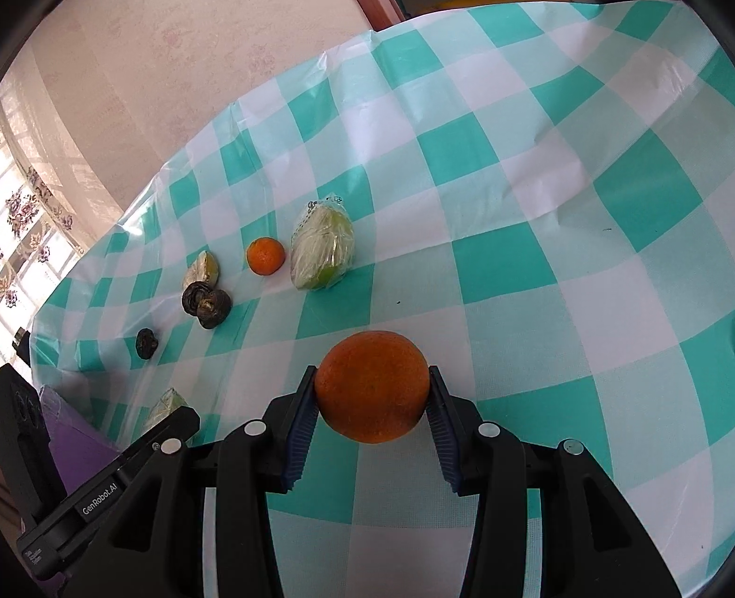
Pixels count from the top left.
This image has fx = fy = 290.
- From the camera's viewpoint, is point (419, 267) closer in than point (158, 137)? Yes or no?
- yes
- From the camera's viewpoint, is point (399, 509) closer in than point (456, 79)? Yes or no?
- yes
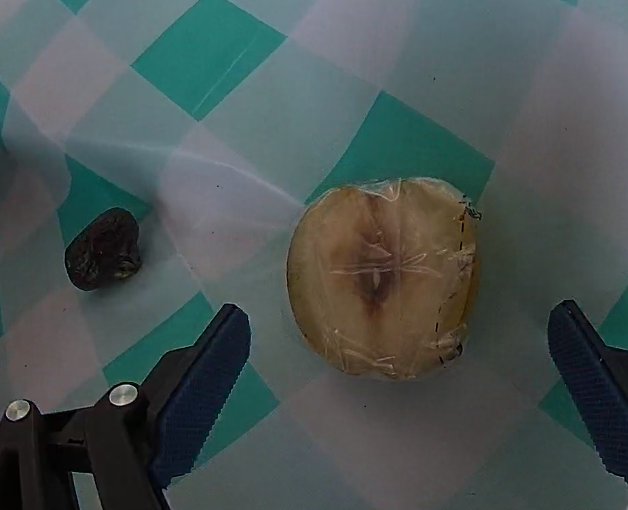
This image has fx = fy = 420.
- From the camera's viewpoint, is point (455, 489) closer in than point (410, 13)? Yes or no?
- yes
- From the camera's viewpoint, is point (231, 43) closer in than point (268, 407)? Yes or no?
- no
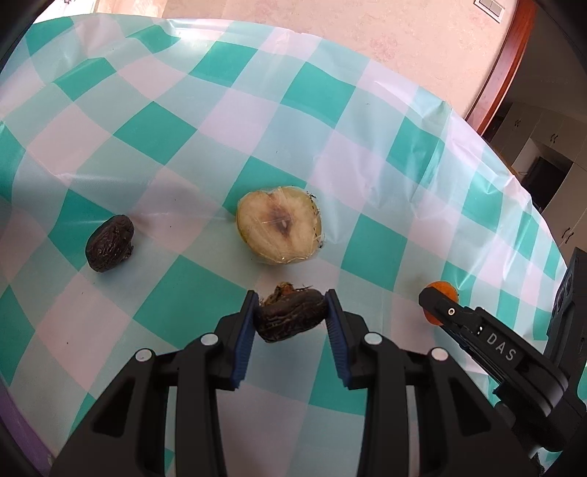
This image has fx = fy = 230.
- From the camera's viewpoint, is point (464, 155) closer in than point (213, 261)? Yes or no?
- no
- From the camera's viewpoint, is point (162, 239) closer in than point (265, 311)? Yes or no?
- no
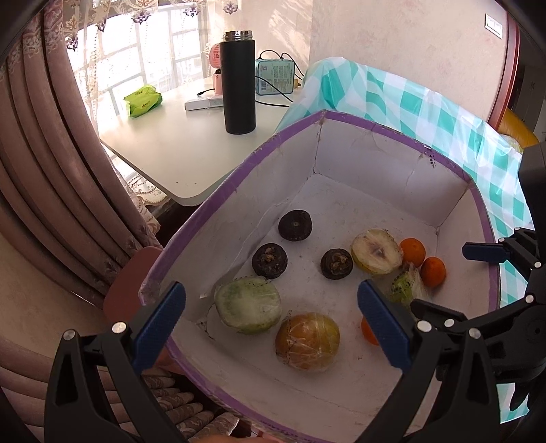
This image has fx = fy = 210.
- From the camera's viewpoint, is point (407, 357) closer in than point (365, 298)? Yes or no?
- yes
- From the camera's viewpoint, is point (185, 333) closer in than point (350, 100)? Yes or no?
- yes
